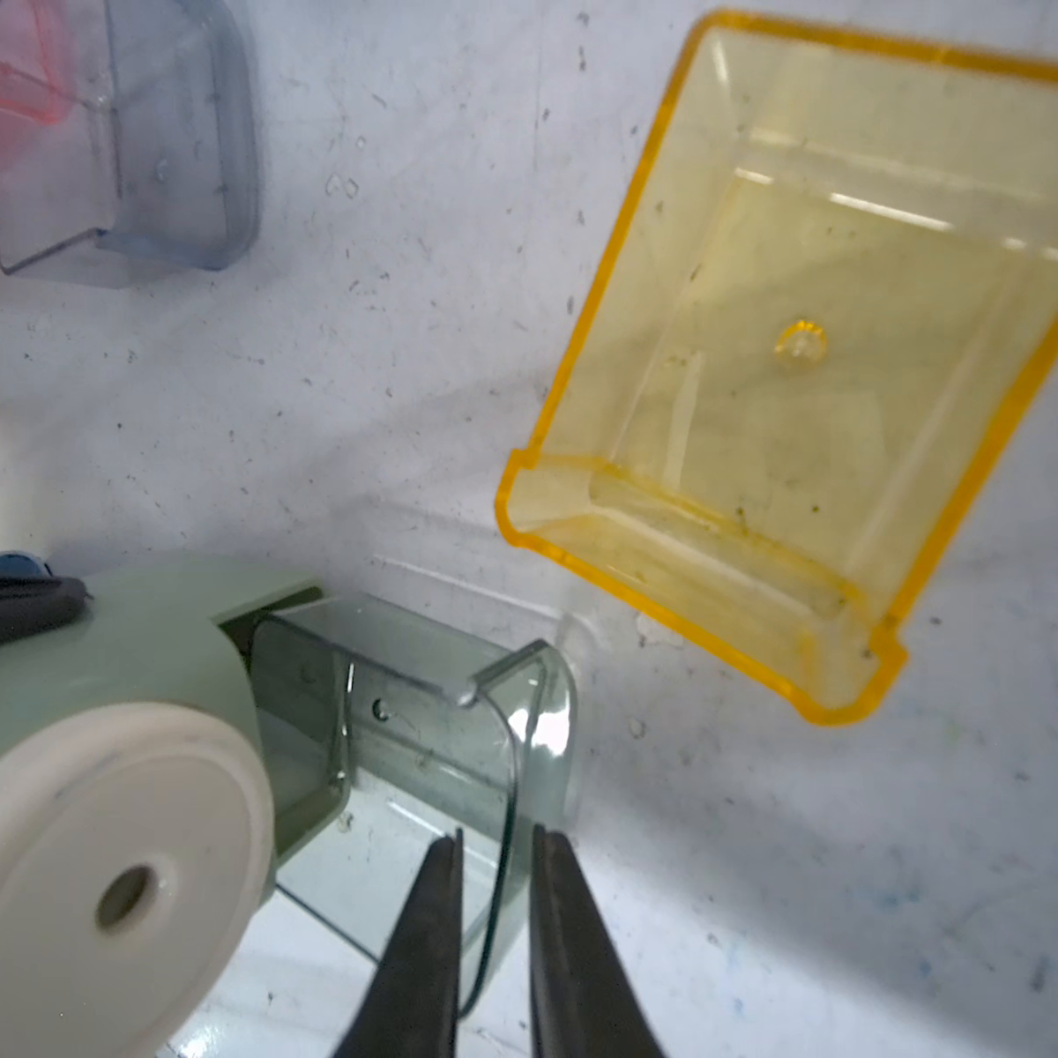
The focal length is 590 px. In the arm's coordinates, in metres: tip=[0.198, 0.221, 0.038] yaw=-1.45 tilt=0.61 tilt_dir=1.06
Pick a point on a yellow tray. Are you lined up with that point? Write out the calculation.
Yellow tray: at (818, 366)
Spot straight below the gripper: (558, 797)
Error right in the picture: about 0.040 m
Error up in the picture: about 0.074 m
Picture right, in the arm's axes = (cos(yaw), sin(yaw)) = (cos(-1.45), sin(-1.45)) = (0.121, -0.993)
Picture up, in the arm's axes = (-sin(yaw), cos(yaw)) = (0.993, 0.121)
Move = error right * picture right + error up * picture up = 0.040 * (0.121, -0.993) + 0.074 * (0.993, 0.121) = (0.078, -0.031) m
New position = tip + move = (0.198, 0.221) + (0.078, -0.031) = (0.276, 0.190) m
Distance to move = sqrt(0.078^2 + (-0.031)^2) = 0.084 m
Lined up (within 0.02 m)? 0.084 >= 0.02, so no
